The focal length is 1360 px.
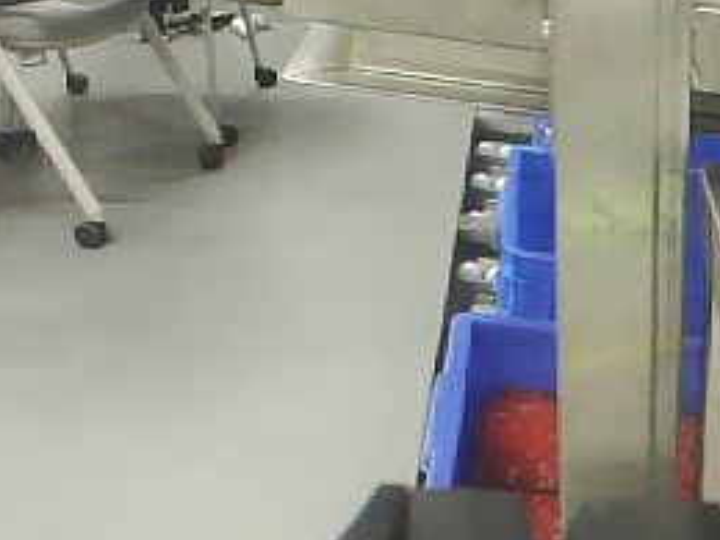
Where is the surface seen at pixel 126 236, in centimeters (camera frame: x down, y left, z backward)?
(-6.2, 43.4, -263.1)

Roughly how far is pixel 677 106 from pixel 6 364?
1.72m

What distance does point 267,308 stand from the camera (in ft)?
7.55

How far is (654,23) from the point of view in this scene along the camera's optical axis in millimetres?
602

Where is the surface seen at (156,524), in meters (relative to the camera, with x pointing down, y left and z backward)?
(0.315, 0.249, -1.734)

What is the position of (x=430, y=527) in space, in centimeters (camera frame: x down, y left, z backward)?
(2.0, -0.6, -10.8)

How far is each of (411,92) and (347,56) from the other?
0.137ft

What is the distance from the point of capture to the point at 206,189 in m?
2.83

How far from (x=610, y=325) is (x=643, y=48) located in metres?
0.14

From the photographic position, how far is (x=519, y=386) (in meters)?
1.25

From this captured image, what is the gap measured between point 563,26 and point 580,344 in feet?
0.52

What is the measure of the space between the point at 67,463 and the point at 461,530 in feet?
6.03

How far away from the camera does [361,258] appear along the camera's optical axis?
2.46 m

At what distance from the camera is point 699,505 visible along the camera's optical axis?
0.350 feet

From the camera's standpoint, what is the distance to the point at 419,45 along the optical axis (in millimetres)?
686

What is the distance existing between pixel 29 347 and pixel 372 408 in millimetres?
596

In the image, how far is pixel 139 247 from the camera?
8.424 feet

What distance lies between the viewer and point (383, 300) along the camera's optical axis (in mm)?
2293
